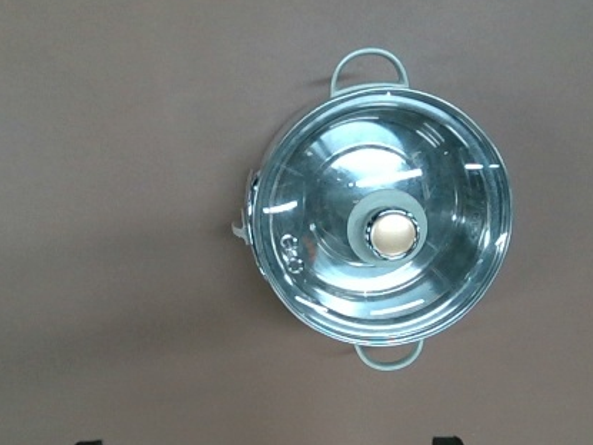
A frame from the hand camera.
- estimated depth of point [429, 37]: 0.61 m
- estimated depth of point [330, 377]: 0.68 m
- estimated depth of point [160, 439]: 0.69 m
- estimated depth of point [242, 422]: 0.69 m
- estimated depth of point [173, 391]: 0.68 m
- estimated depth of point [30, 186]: 0.64 m
